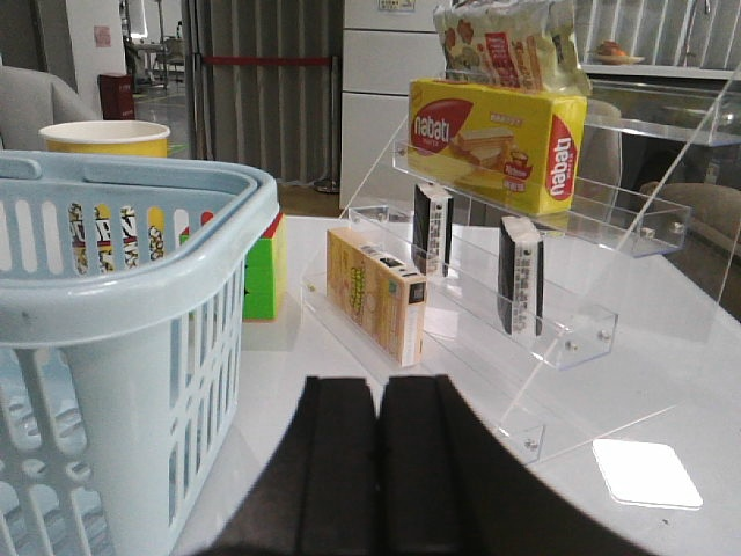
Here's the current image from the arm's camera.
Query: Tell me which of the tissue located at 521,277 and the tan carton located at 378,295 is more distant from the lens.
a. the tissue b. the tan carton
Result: b
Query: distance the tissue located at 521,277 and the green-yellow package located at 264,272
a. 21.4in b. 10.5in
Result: b
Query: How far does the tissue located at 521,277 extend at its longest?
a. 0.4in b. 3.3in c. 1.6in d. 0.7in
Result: b
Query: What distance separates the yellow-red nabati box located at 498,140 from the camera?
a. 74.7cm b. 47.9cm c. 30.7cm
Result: b
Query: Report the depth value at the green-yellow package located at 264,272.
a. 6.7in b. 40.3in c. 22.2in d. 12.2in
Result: c
